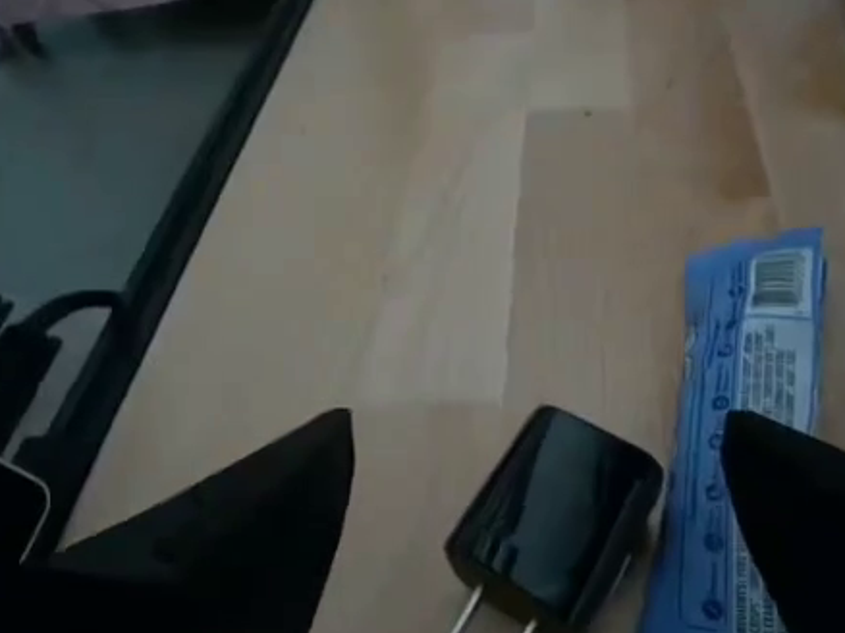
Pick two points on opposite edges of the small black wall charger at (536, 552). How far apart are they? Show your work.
Real size ≈ 3.2 cm
Edges: (468, 508), (606, 597)
Size in the image = √((606 − 468)² + (597 − 508)²) = 164 px
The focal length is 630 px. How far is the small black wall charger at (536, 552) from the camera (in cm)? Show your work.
Distance = focal length × real size ÷ size in the image = 630 × 3.2 ÷ 164 = 12.3 cm
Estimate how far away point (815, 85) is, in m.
0.242
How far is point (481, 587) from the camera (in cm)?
13.6
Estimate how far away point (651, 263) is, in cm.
20.1
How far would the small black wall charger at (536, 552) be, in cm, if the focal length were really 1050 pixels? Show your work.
Distance = focal length × real size ÷ size in the image = 1050 × 3.2 ÷ 164 = 20.5 cm
